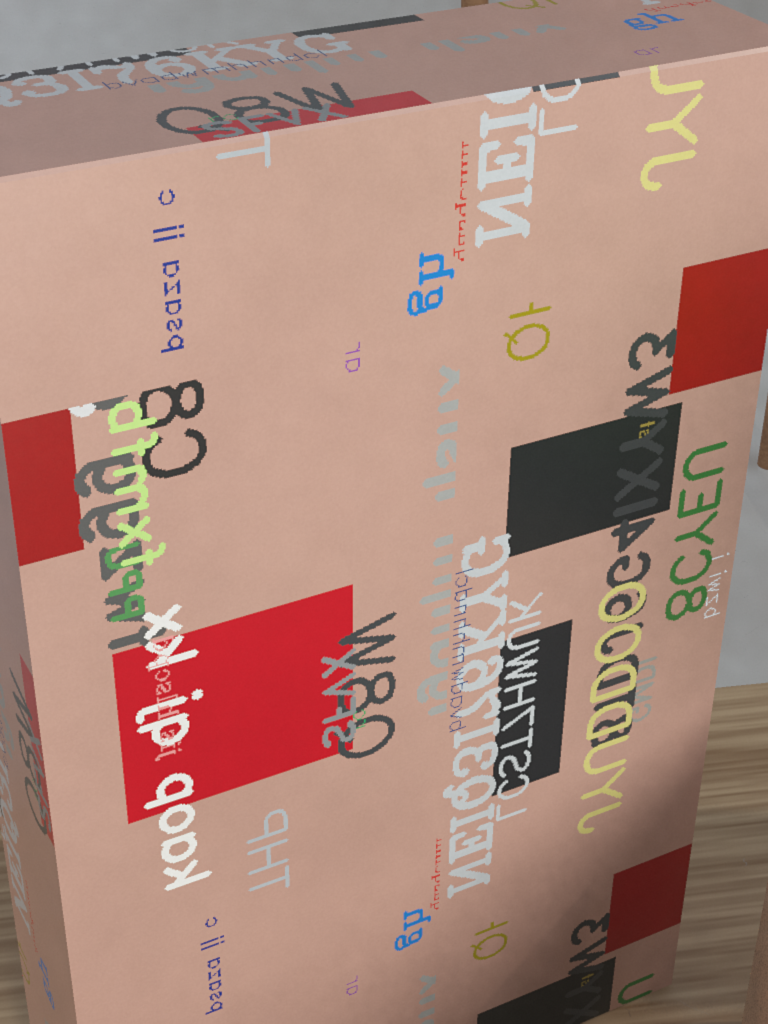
Of the spot at pixel (21, 933) and the spot at pixel (531, 174), the more distant from the viewpoint is the spot at pixel (21, 933).
Along the camera's viewing axis, the spot at pixel (147, 348) is thirty-three centimetres out.
Of the spot at pixel (632, 635) and the spot at pixel (468, 145), the lower depth value goes to the spot at pixel (468, 145).
The 3D distance between the spot at pixel (21, 933) and the spot at pixel (531, 174) comes to twenty-four centimetres.
From where the picture was taken, the spot at pixel (636, 159) is about thirty-six centimetres away.
The straight-line distance between the spot at pixel (636, 159) and the spot at pixel (617, 321) is four centimetres.
